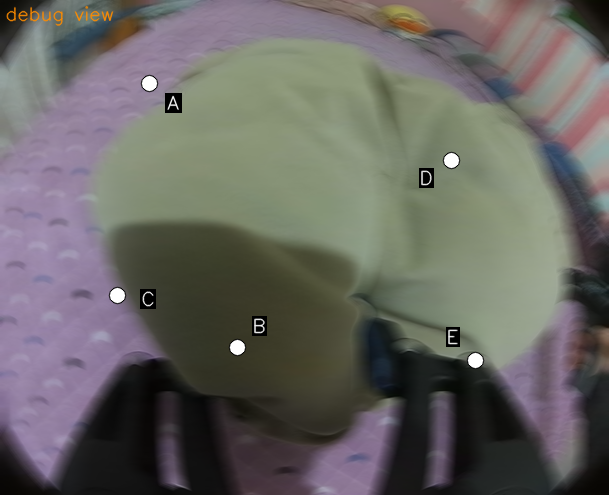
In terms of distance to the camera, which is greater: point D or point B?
point D

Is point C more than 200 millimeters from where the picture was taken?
nope

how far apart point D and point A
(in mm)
355

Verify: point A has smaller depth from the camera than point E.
nope

